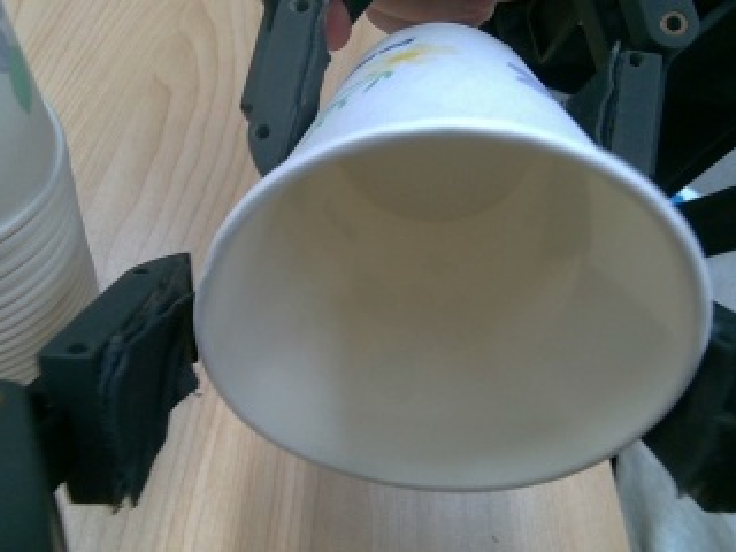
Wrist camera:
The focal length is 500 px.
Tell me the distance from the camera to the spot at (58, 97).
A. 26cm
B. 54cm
A.
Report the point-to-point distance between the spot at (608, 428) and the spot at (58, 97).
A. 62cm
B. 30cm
B.
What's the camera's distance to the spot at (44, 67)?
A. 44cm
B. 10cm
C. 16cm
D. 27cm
D.
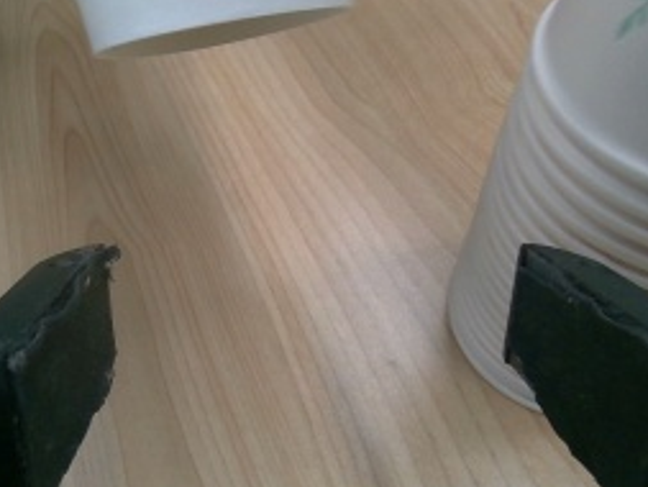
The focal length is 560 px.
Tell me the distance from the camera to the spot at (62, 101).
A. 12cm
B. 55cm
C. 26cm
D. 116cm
C.
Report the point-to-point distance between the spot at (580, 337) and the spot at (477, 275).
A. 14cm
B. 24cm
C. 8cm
C.
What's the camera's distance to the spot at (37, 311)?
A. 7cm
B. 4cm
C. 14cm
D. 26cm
A.
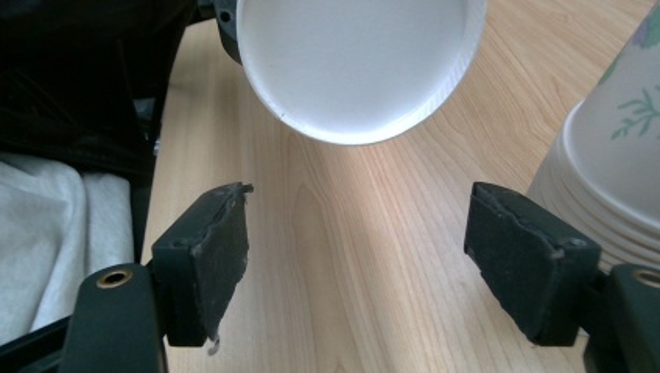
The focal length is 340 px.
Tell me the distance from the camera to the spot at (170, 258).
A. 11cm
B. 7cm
B.
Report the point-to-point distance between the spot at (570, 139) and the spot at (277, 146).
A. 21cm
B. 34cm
A.
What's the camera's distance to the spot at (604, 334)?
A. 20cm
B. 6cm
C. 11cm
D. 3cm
B.
